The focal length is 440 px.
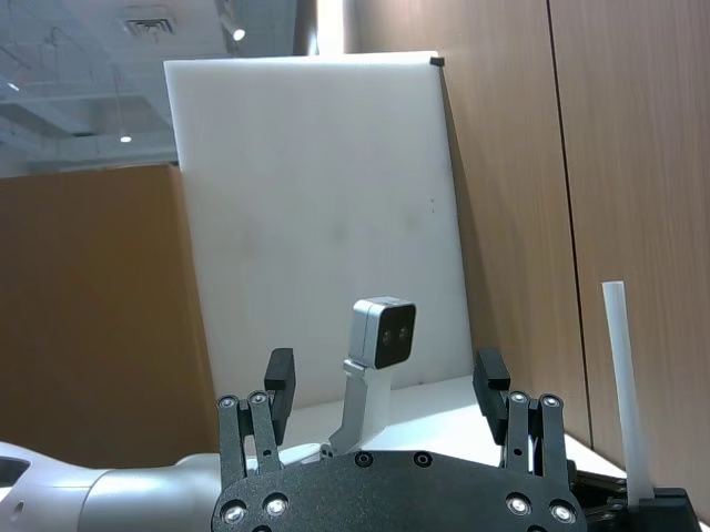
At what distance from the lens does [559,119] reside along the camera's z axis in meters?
0.55

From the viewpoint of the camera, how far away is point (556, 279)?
610 millimetres

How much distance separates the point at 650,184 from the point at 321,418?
2.083 feet

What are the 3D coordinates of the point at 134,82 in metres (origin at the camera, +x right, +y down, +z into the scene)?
(-1.717, -1.422, 3.339)

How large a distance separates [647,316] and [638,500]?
0.34 meters

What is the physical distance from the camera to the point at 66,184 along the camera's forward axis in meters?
0.72

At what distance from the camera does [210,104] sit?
0.79 metres

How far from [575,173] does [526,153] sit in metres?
0.10

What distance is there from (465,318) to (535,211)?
0.33 meters

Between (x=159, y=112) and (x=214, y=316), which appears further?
(x=159, y=112)

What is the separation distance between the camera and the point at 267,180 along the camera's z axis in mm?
819

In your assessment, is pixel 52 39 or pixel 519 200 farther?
pixel 52 39

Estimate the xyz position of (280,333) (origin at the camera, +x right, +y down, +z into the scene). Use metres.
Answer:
(-0.149, 0.130, 0.844)

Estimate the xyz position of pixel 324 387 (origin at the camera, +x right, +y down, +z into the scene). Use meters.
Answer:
(-0.065, 0.241, 0.866)

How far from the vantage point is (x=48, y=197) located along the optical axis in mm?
717

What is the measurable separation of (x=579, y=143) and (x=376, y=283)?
451 mm

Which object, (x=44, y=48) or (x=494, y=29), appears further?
(x=44, y=48)

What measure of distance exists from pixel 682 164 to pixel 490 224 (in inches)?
14.32

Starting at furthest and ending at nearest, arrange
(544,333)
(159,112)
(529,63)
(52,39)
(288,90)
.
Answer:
(159,112)
(52,39)
(288,90)
(544,333)
(529,63)

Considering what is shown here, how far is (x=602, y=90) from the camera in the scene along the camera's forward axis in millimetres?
481

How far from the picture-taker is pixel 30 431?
73.8 centimetres

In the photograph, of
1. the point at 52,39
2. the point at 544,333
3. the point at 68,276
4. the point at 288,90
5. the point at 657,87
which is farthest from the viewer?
the point at 52,39

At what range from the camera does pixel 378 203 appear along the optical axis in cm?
85.5
